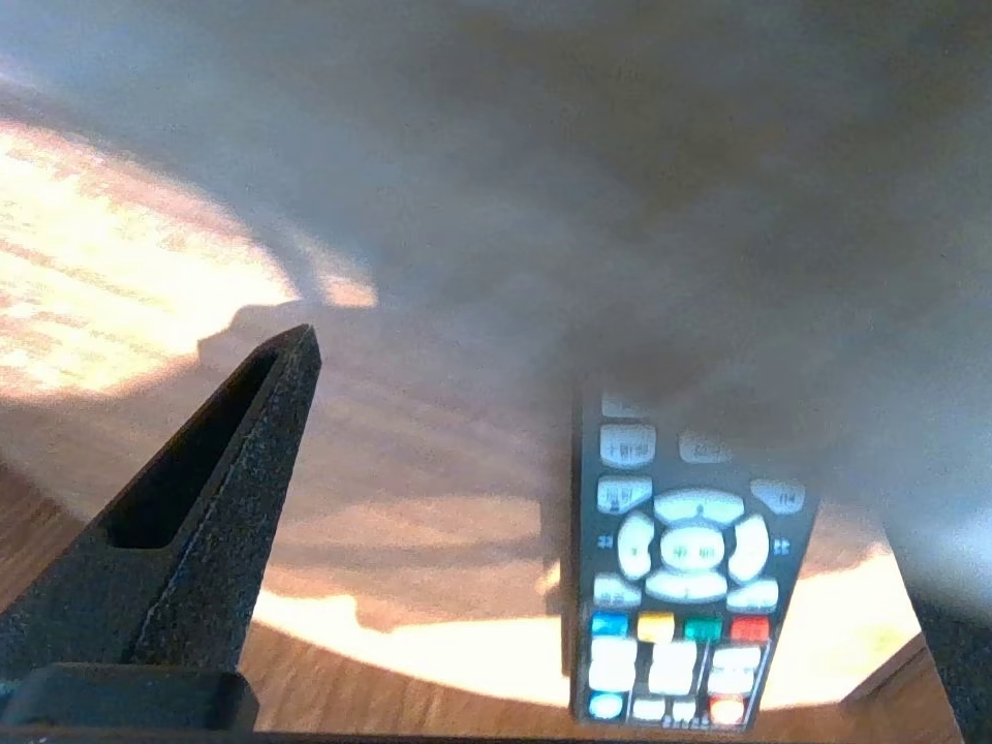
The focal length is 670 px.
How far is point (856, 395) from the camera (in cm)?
13.7
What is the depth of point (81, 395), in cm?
15.0
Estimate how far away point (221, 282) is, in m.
0.13
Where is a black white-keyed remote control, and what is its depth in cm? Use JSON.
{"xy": [693, 528], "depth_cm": 14.4}
